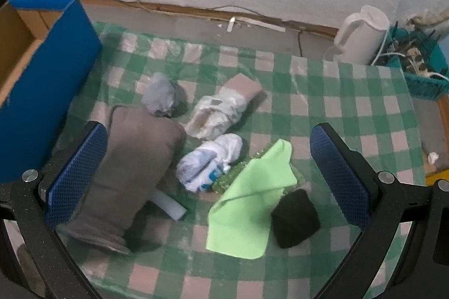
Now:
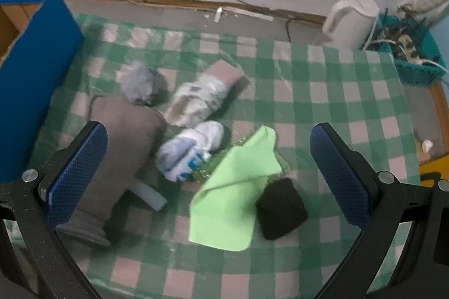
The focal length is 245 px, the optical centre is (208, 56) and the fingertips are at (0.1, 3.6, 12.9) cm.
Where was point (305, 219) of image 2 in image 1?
[318, 229]
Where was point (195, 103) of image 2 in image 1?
[217, 116]
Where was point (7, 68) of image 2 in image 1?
[27, 76]
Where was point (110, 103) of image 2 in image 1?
[130, 114]
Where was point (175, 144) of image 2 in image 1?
[197, 156]
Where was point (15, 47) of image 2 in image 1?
[35, 55]
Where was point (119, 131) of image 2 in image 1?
[139, 142]
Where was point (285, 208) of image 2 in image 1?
[299, 218]
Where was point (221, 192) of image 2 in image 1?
[238, 202]
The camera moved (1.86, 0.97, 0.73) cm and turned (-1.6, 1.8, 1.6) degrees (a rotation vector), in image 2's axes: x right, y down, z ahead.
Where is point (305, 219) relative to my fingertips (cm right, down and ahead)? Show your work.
Match in image 1: (318, 229)
Lens distortion: too large to triangulate
Estimated depth ≈ 21.6 cm
Right of the camera ≈ 11.1 cm
Down from the camera ≈ 18.6 cm
From the fingertips = (right, down, depth) - fingertips = (11.1, 18.6, 21.6) - (0.1, 3.6, 12.9) = (11.0, 15.0, 8.7) cm
Between the fingers? no
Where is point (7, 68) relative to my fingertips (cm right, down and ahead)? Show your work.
Match in image 1: (27, 76)
Lens distortion: too large to triangulate
Estimated depth ≈ 22.4 cm
Right of the camera ≈ -24.5 cm
Down from the camera ≈ 1.5 cm
From the fingertips = (right, down, depth) - fingertips = (-24.5, 1.5, 22.4) - (0.1, 3.6, 12.9) = (-24.6, -2.1, 9.5) cm
Between the fingers? no
